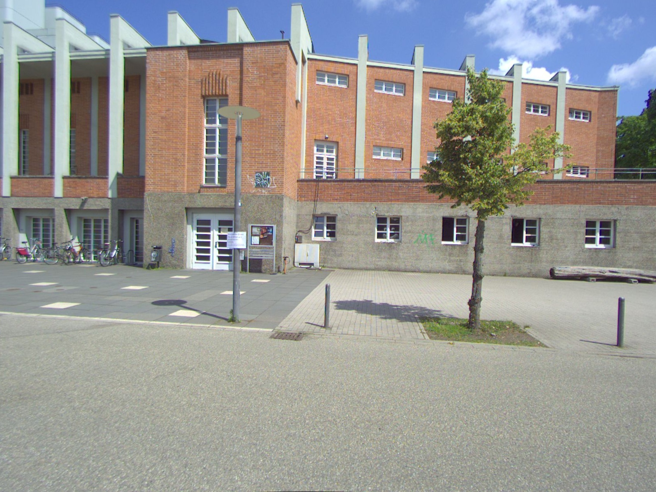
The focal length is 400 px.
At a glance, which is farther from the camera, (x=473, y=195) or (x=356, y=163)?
(x=356, y=163)

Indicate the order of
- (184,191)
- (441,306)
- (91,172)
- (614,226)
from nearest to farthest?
(441,306)
(184,191)
(614,226)
(91,172)

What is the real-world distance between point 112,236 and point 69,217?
2.83 metres

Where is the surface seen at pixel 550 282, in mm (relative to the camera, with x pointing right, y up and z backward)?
(8261, -1305, -15422)

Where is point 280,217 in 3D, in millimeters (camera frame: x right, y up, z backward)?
(-1924, 1118, -16253)

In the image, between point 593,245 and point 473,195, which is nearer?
point 473,195

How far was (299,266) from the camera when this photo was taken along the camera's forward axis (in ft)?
58.9

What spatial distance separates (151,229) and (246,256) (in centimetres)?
447

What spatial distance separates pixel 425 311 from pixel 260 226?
8561 mm

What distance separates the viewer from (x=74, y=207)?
784 inches

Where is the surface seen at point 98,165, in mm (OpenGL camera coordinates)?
(-12766, 4291, -21884)

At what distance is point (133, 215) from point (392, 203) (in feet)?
41.6

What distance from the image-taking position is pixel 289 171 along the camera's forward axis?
704 inches

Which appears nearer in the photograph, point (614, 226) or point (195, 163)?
point (195, 163)

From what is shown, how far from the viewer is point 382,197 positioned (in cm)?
1869

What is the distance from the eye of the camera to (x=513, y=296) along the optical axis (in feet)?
38.2

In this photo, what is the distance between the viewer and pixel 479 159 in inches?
299

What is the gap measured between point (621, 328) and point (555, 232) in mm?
10969

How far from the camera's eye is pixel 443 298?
10928mm

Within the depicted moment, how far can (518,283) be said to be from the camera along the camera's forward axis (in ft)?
47.6

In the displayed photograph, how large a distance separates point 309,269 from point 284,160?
4493 millimetres

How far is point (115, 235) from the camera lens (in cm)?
1926

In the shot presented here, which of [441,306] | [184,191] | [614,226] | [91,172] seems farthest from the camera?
[91,172]
